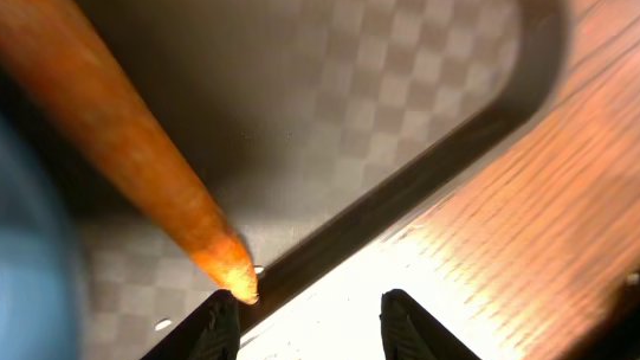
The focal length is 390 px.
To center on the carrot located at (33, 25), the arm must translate left.
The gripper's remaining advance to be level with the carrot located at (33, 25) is 4.4 centimeters.
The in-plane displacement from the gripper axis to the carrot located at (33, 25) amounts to 7.6 centimeters to the left and 6.3 centimeters up.
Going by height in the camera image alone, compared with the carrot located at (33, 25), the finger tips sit lower.
